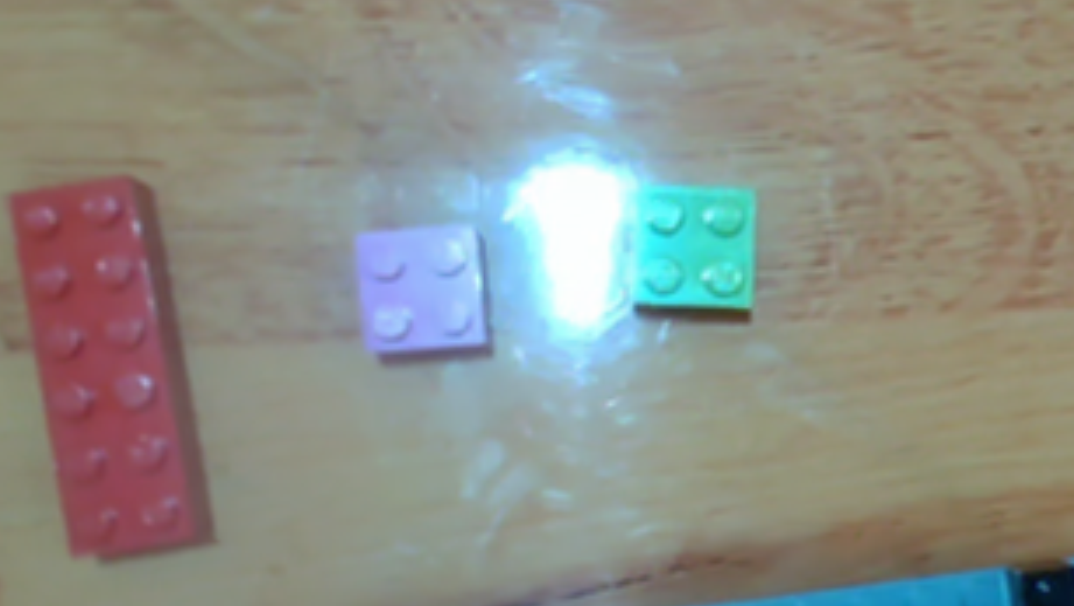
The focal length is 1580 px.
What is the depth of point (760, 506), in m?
0.221
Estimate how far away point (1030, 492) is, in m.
0.223
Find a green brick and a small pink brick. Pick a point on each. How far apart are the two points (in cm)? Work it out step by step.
Green brick: at (690, 225), depth ~ 21.3 cm
Small pink brick: at (418, 264), depth ~ 21.1 cm
Difference in the image plane ~ 3.7 cm
Depth difference = 21.3 - 21.1 = 0.2 cm
Distance = sqrt(difference in the image plane**2 + depth difference**2) = sqrt(3.7**2 + 0.2**2) = 3.7 cm
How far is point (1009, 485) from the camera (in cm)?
22.3
